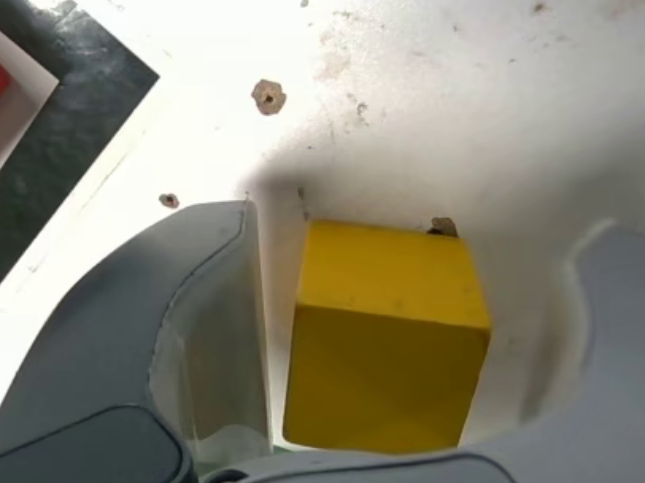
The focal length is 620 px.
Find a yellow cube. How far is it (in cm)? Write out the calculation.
Pixel: (385, 337)
Endpoints: (293, 331), (487, 352)
Size in pixels = √((487 − 293)² + (352 − 331)²) = 195 px
True size ≈ 3.9 cm
Distance from the camera = focal length × true size ÷ size in pixels = 620 × 3.9 ÷ 195 = 12.4 cm
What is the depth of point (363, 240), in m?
0.15
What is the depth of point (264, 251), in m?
0.17
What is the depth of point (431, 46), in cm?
13.6
